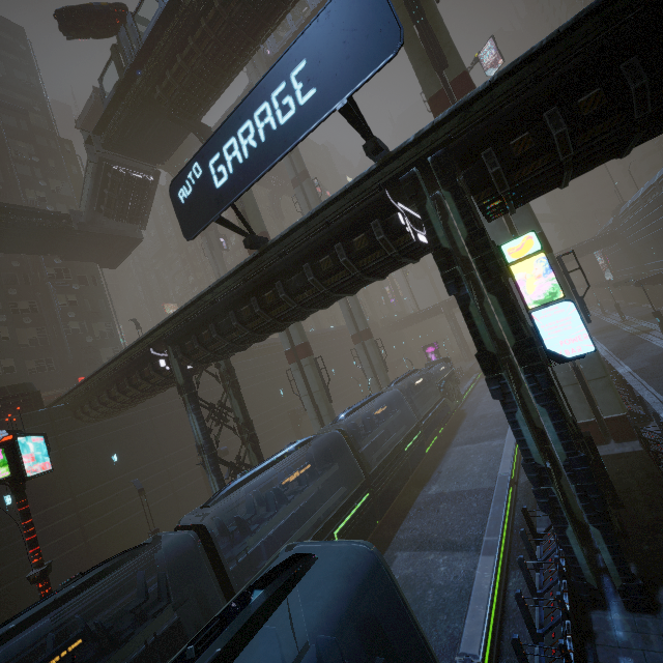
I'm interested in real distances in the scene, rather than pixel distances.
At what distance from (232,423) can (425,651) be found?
29834 millimetres

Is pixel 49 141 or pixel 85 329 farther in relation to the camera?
pixel 49 141

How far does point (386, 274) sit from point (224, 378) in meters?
11.1

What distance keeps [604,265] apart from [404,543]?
250 feet

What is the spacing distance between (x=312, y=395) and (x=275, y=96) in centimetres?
1917

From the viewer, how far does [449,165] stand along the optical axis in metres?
8.65

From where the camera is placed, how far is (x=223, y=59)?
2058 cm

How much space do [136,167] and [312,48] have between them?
27.4 m

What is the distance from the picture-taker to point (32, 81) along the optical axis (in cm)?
4088

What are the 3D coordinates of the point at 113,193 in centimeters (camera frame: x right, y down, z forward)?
(-1759, -1115, 2673)

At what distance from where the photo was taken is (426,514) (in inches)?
681

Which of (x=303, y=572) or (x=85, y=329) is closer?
(x=303, y=572)

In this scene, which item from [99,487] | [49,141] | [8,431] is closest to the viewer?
[8,431]

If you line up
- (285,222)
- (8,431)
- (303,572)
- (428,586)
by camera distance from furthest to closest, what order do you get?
(285,222) > (428,586) > (8,431) > (303,572)

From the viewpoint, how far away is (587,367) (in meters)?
15.3

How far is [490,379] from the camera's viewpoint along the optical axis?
28.5 feet

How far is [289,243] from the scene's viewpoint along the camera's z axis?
36.6 feet

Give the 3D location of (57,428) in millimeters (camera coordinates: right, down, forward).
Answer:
(-17991, 6360, 21766)

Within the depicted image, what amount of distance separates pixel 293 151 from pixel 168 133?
13357 mm

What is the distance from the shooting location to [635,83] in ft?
20.8

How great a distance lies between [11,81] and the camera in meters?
38.8

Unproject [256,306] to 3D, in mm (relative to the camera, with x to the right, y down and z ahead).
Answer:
(-2763, -934, 12195)

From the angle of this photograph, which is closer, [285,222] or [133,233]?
[133,233]
